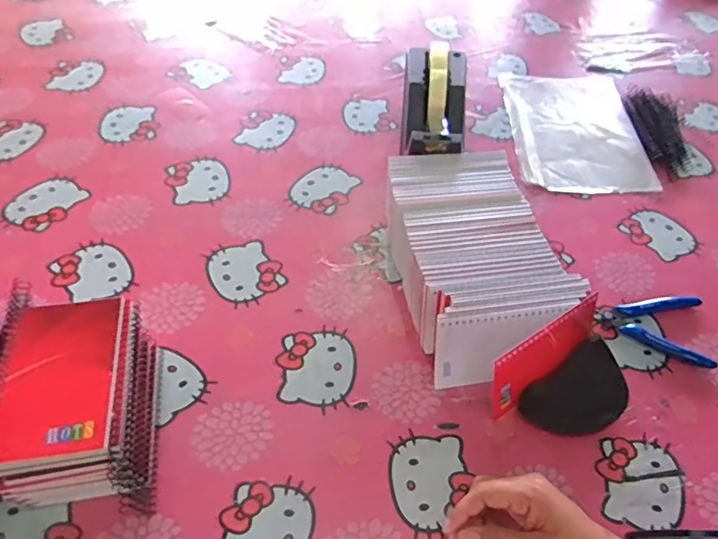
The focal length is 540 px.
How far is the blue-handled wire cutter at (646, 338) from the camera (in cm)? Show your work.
Opposite edges: (593, 316), (717, 365)
Actual span parallel to the image plane ≈ 13.9 cm
Span in the image = √((717 - 593)² + (365 - 316)²) = 133 px
Distance from the camera = focal length × actual span / span in the image = 540 × 13.9 / 133 = 56.4 cm
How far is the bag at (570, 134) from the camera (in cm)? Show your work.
Opposite edges: (501, 76), (661, 191)
Actual span parallel to the image plane ≈ 27.9 cm
Span in the image = √((661 - 501)² + (191 - 76)²) = 197 px
Distance from the camera = focal length × actual span / span in the image = 540 × 27.9 / 197 = 76.5 cm
